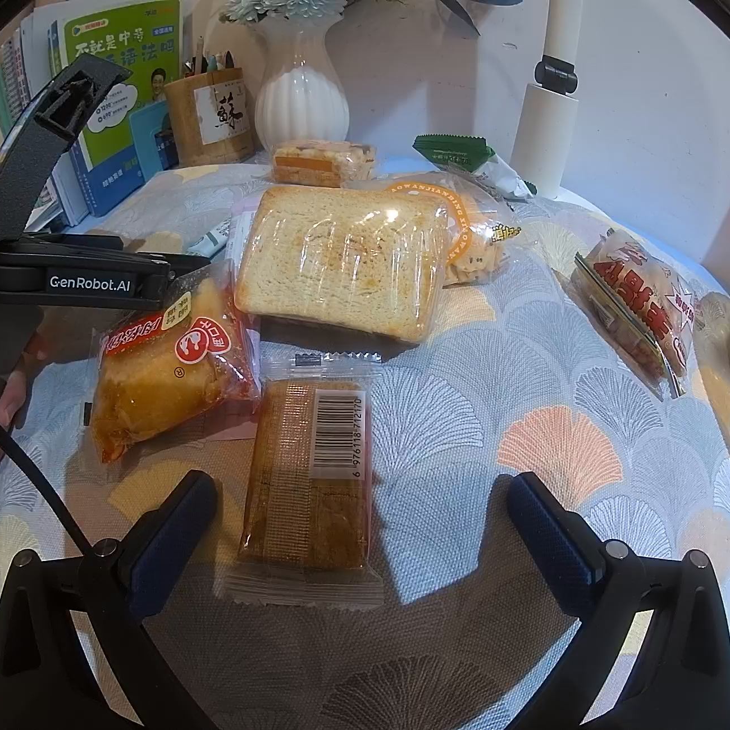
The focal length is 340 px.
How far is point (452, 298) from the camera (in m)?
0.155
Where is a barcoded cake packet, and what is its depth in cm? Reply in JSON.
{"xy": [307, 513], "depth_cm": 8.7}
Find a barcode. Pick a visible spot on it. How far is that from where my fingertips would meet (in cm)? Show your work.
Where the fingertips would meet: at (360, 469), depth: about 12.9 cm
Barcode: at (338, 421), depth: about 10.3 cm
Ahead = object depth - fingertip depth = 10.3 - 12.9 = -2.6 cm
Right of the fingertips: about -0.7 cm
Down from the fingertips: about -2.2 cm
Straight-line distance = sqrt(ahead^2 + right^2 + down^2) = sqrt((-2.6)^2 + (-0.7)^2 + (-2.2)^2) = 3.5 cm
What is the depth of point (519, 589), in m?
0.081
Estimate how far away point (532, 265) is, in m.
0.166
